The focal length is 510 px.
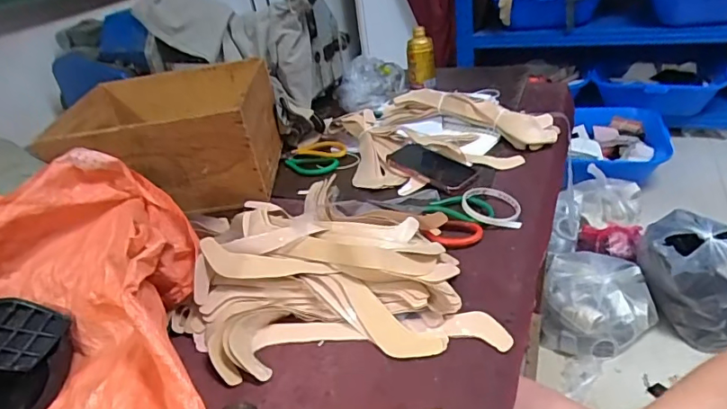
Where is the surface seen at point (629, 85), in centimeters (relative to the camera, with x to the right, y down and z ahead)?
(117.6, -52.5, 223.2)

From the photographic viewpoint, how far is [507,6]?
2.227m

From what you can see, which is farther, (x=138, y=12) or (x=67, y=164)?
(x=138, y=12)

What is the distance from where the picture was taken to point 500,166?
2.760ft

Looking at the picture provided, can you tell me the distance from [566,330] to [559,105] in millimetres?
608

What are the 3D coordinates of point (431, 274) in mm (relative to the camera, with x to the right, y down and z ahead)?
(81, 84, 601)

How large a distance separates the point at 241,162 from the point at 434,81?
56.7cm

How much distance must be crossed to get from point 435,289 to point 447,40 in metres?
2.292

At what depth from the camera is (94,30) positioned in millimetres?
1195

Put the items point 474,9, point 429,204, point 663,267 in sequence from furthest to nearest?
1. point 474,9
2. point 663,267
3. point 429,204

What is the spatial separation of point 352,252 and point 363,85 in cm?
59.9

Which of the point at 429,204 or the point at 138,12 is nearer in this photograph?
the point at 429,204

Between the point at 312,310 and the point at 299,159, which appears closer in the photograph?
the point at 312,310

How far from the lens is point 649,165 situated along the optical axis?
1.836 m

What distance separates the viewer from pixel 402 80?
4.025ft

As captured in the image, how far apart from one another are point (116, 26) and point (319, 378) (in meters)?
1.005

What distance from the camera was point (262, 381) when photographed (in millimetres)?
530

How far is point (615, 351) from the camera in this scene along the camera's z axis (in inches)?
50.90

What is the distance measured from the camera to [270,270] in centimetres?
60.5

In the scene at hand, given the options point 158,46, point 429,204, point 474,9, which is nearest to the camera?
point 429,204

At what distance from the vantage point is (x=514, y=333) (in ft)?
1.753

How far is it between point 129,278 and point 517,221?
48.7cm

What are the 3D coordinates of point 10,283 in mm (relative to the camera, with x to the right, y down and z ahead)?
(-438, 98, 630)
